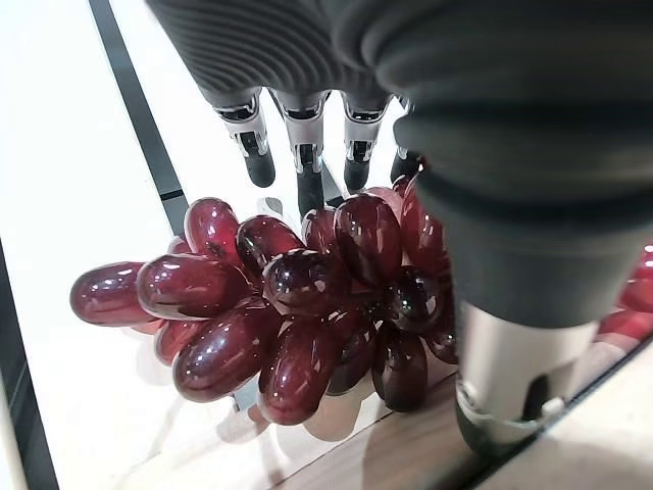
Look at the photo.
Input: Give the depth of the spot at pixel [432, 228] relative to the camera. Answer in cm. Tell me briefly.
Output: Along the camera's viewing axis, the spot at pixel [432, 228] is 9.3cm out.
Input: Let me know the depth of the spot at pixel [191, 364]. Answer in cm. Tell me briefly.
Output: The range from the camera to the spot at pixel [191, 364] is 8.4cm.
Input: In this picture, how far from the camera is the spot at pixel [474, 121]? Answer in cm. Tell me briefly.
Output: The distance between the lens and the spot at pixel [474, 121] is 4.6cm.
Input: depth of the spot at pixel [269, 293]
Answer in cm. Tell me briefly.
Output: Measured from the camera, the spot at pixel [269, 293] is 9.1cm away.
